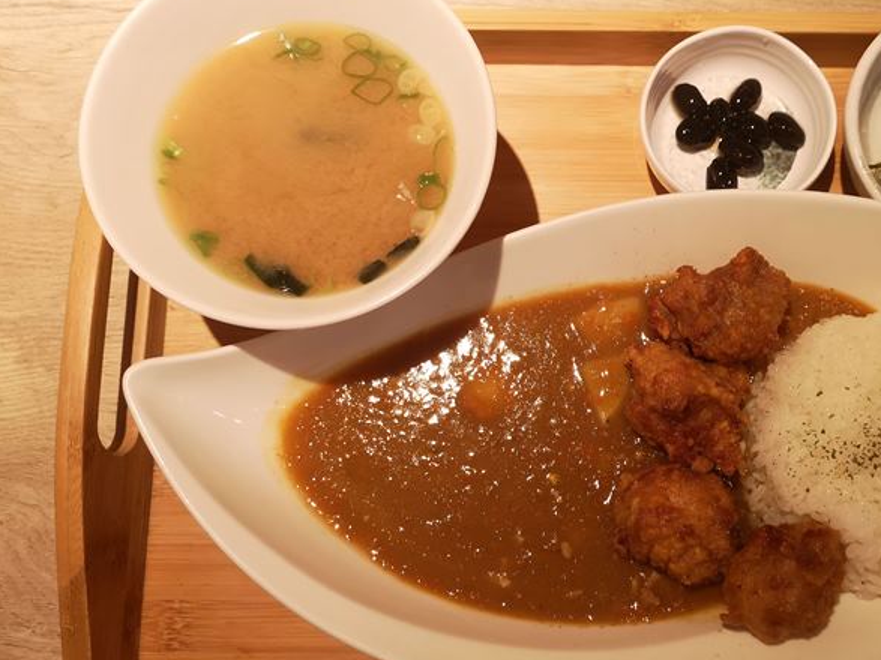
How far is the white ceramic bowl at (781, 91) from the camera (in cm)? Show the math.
Endpoints: (639, 109), (836, 109)
Physical size ~ 8.0 cm
Size in the image = 836 - 639 = 197 px
Focal length ~ 940 px
Distance from the camera = focal length * physical size / size in the image = 940 * 8.0 / 197 = 38.2 cm
